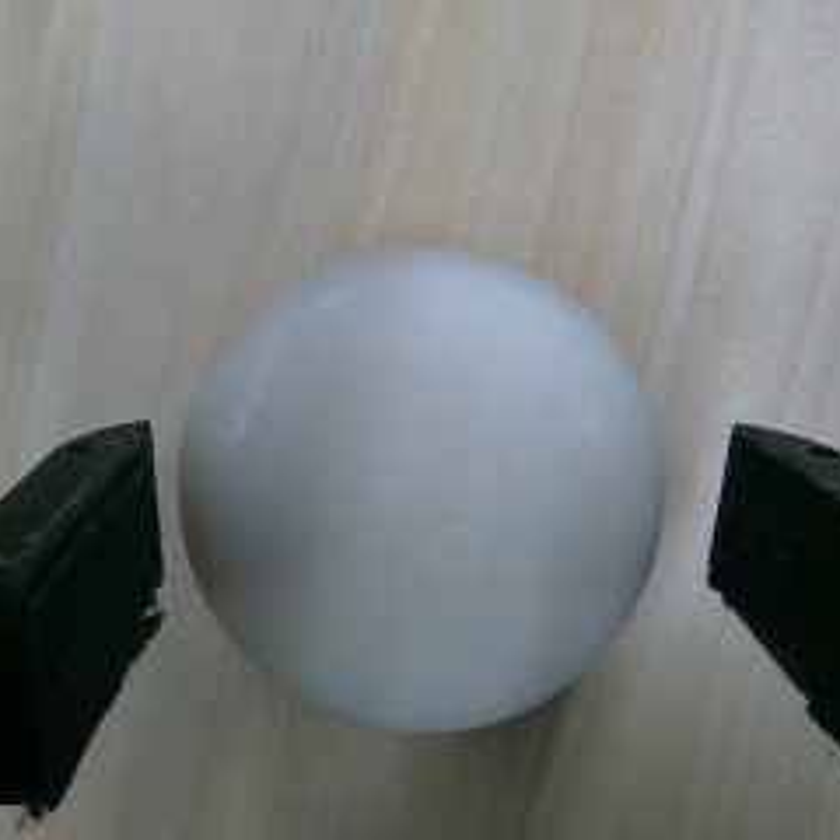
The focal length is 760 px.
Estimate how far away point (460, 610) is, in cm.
9.7
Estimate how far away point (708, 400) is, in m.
0.128
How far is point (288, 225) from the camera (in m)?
0.131
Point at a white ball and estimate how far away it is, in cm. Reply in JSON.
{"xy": [425, 463], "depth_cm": 9.6}
